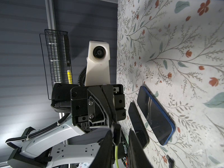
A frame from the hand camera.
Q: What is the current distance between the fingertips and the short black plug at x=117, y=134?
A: 0.3 in
